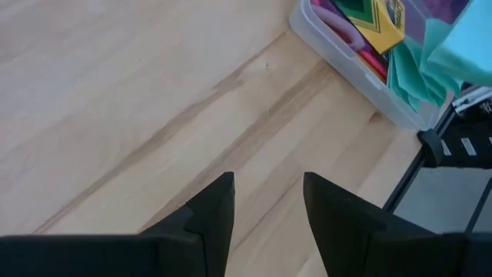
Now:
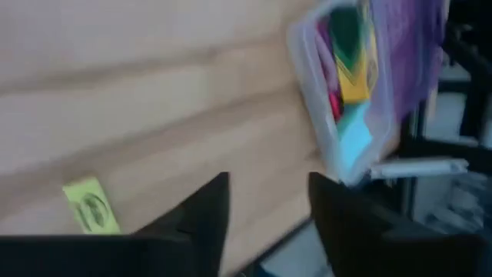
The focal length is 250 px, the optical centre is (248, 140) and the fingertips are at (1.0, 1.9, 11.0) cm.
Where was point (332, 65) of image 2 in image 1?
[349, 26]
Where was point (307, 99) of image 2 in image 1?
[341, 70]
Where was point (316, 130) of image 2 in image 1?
[365, 95]
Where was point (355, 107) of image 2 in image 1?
[392, 50]
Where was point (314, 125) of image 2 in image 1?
[360, 91]
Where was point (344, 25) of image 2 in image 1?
out of view
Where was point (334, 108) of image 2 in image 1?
[373, 64]
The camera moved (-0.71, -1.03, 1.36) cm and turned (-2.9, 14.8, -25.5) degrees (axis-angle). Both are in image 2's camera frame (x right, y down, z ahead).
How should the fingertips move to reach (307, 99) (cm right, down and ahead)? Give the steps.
Same point in image 1: (341, 70)
Lens distortion: small, but the shift is too small to rely on once the turn is undone
Depth: about 26.7 cm
Right of the camera = (x - centre x) * depth / focal length = (307 - 248) * 26.7 / 250 = 6.3 cm
Down from the camera = (y - centre y) * depth / focal length = (99 - 140) * 26.7 / 250 = -4.4 cm
Offset = (right, down, depth) - fingertips = (6.3, -4.4, 26.7) - (1.0, 1.9, 11.0) = (5.3, -6.3, 15.7) cm
Would closing now pinch that exact spot? no
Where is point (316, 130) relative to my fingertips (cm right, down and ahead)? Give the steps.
Same point in image 1: (365, 95)
Lens distortion: small, but the shift is too small to rely on once the turn is undone
Depth: about 29.1 cm
Right of the camera = (x - centre x) * depth / focal length = (316 - 248) * 29.1 / 250 = 7.9 cm
Down from the camera = (y - centre y) * depth / focal length = (130 - 140) * 29.1 / 250 = -1.2 cm
Offset = (right, down, depth) - fingertips = (7.9, -1.2, 29.1) - (1.0, 1.9, 11.0) = (6.9, -3.1, 18.1) cm
Would closing now pinch that exact spot? no
